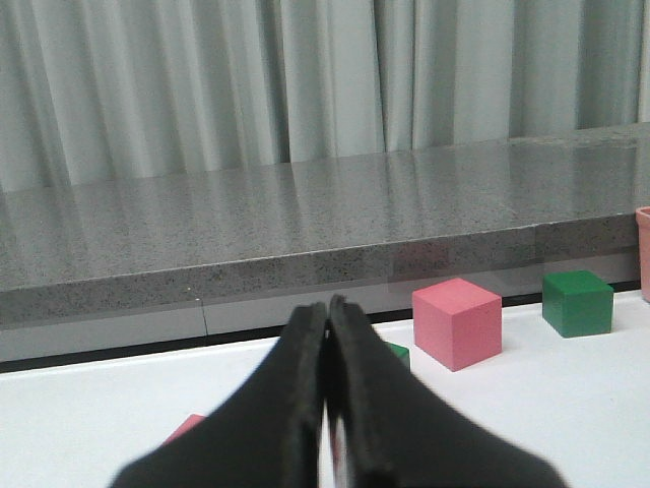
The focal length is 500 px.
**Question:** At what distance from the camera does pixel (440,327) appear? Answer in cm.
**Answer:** 47.3

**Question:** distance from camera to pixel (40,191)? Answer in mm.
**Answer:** 1143

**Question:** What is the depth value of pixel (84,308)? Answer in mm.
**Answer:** 546

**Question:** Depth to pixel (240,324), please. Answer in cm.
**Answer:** 56.7

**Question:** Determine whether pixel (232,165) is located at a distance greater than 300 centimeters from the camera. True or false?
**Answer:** false

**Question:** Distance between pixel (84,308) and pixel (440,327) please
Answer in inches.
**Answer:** 14.8

